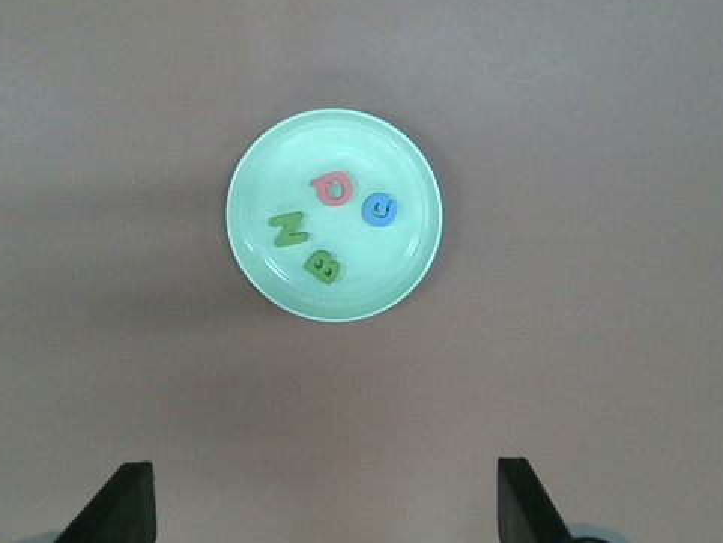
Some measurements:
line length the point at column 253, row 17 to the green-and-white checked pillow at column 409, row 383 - Not found
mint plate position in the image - column 256, row 256
